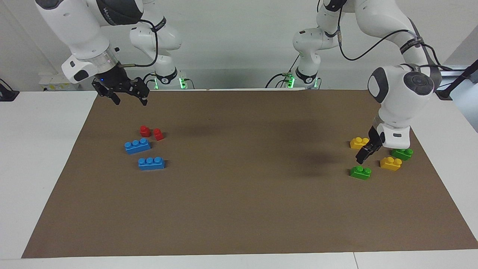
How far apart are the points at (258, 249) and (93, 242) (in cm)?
57.2
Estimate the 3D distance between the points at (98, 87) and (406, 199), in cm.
116.4
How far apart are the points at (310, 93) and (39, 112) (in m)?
1.368
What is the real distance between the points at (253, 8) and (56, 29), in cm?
130.8
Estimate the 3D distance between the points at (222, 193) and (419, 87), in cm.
70.3
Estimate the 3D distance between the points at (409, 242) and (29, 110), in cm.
173.8
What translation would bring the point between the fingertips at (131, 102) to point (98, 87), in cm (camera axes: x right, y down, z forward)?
-6.0, -3.5, -7.5
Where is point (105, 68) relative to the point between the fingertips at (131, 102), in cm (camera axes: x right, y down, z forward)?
1.6, -5.9, -17.3
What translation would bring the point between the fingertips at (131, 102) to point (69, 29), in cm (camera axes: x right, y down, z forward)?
0.0, -11.2, -26.9
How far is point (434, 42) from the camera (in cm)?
179.4
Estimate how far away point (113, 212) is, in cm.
85.6
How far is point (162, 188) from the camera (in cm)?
91.1
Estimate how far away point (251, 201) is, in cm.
88.8
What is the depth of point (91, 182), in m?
0.922
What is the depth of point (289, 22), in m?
1.613
